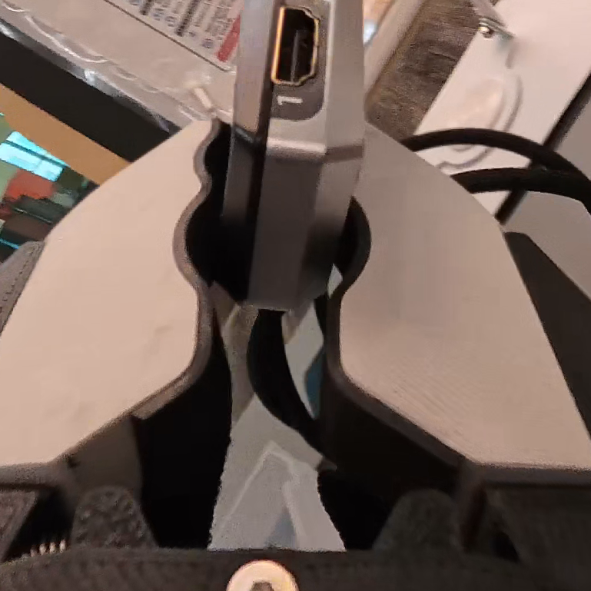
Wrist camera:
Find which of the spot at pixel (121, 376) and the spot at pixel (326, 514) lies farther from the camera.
spot at pixel (326, 514)
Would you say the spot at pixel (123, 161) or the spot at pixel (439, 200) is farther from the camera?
spot at pixel (123, 161)
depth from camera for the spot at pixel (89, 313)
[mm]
83
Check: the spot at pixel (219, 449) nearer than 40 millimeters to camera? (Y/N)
N
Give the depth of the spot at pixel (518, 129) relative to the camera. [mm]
425
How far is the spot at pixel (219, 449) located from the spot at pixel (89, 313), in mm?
24
